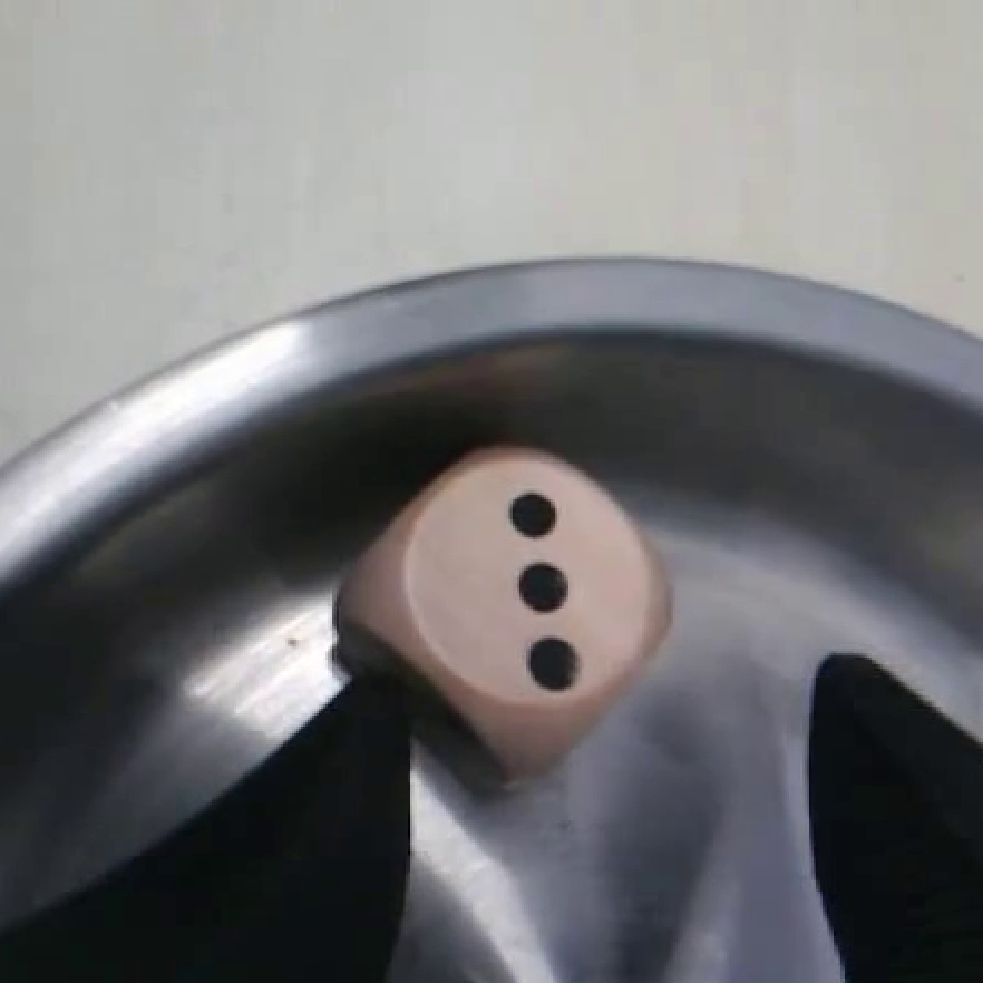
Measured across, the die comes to 0.030 meters.
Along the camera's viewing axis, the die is 0.116 meters out.
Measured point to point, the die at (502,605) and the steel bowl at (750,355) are 0.038 meters apart.
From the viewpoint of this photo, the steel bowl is 0.119 meters away.
